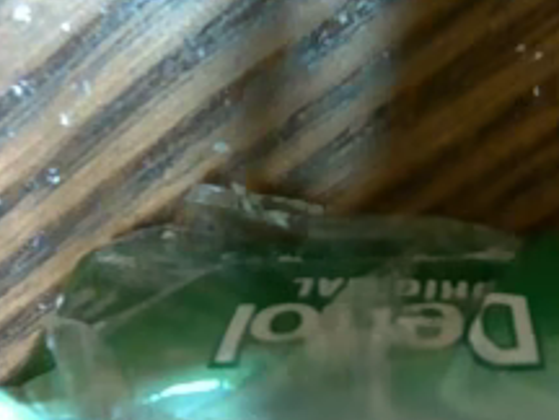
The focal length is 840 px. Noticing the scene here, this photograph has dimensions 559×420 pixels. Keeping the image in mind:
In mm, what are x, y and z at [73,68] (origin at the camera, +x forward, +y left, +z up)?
(71, 16, 11)

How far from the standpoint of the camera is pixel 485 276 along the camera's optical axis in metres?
0.061

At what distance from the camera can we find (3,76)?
7.2 centimetres

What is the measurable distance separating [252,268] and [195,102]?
0.014 m

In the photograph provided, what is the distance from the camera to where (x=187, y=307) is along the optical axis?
62 millimetres

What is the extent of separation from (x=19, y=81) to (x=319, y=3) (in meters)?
0.025

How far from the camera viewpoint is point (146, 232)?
7.6 centimetres

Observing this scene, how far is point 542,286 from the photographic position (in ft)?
0.191

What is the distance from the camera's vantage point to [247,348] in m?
0.056

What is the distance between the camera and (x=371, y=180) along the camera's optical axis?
71mm

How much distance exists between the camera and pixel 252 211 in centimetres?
7.2

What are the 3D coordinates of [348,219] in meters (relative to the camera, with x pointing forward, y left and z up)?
(0.072, -0.006, -0.001)

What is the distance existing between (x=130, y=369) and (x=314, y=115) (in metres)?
0.025

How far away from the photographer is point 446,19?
0.064 meters

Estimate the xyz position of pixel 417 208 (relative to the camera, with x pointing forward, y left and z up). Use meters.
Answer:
(0.071, -0.012, 0.000)

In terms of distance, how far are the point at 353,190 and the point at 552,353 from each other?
0.025m
